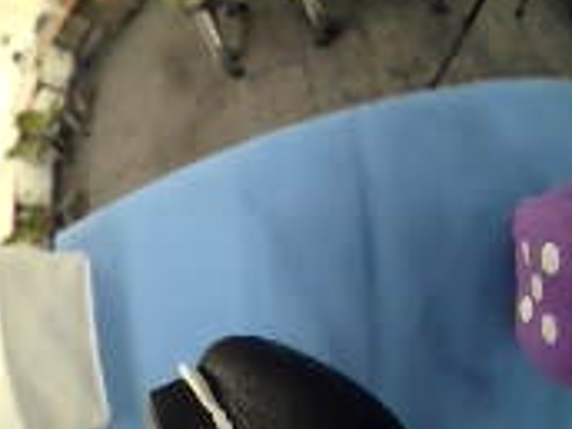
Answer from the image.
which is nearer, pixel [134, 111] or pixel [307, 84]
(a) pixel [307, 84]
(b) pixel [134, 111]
a
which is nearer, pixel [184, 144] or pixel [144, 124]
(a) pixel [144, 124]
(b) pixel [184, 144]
b
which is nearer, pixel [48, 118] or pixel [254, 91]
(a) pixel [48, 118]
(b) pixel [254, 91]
b
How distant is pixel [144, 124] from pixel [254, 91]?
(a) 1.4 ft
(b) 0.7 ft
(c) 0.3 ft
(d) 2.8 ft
d
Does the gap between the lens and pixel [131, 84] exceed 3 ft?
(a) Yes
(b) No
a
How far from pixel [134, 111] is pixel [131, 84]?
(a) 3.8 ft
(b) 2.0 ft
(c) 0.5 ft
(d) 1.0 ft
d
